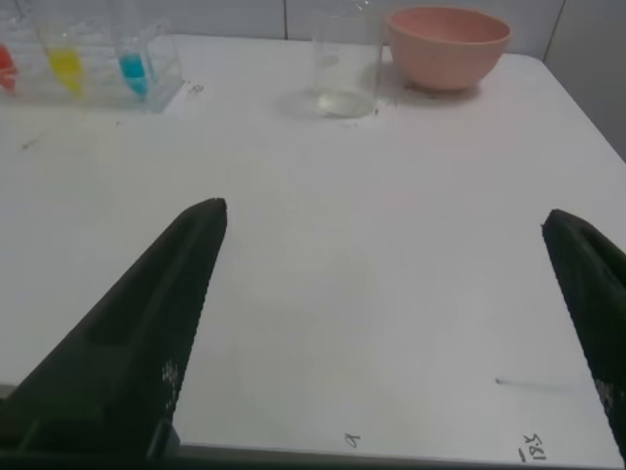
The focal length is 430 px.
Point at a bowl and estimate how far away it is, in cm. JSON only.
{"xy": [461, 61], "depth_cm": 47.1}
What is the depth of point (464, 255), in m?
0.319
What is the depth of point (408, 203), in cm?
36.3
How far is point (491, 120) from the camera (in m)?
0.483
